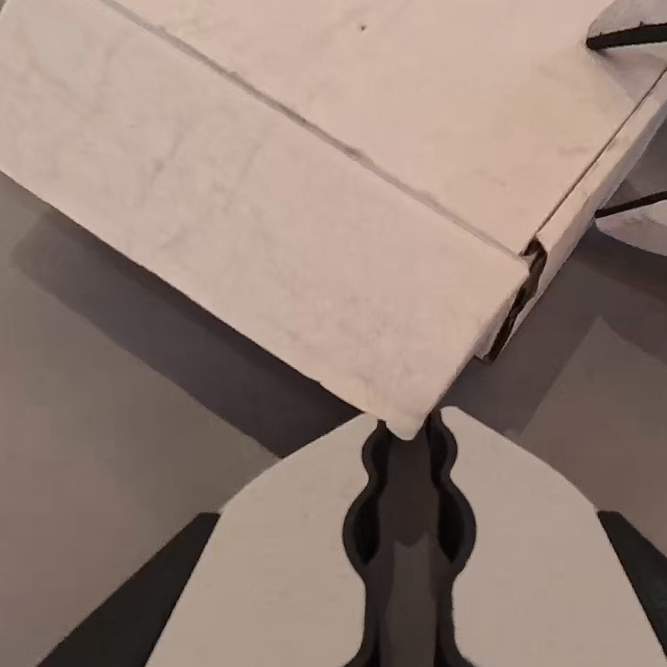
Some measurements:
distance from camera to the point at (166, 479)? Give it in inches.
6.5
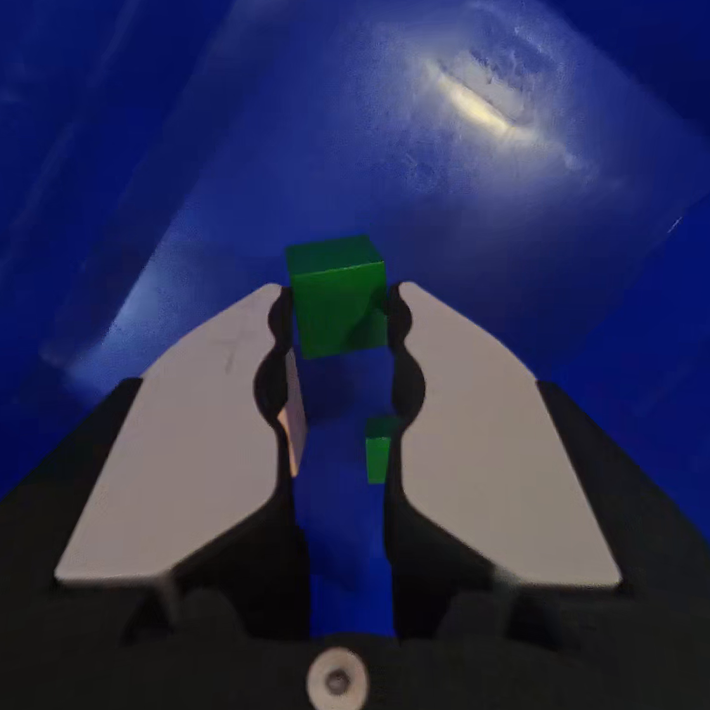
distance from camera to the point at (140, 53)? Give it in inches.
5.8
